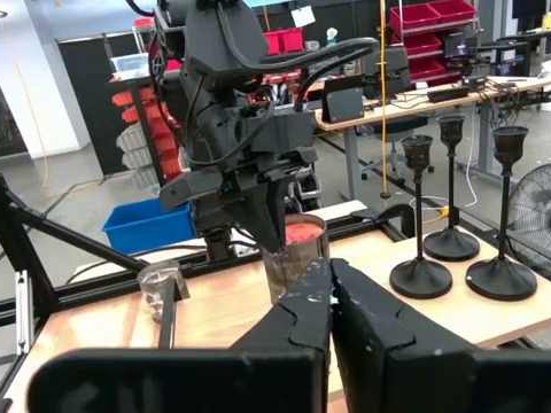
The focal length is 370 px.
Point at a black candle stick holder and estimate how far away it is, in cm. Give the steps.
Pixel: (450, 246)
Edge pixels: (451, 115), (451, 260)
Span in pixels = 260 - 115 = 145 px
True span ≈ 17.3 cm
Distance = focal length × true span / span in pixels = 370 × 17.3 / 145 = 44.1 cm
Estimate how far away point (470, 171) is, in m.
3.17
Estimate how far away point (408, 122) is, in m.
3.02
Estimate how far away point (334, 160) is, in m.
4.09
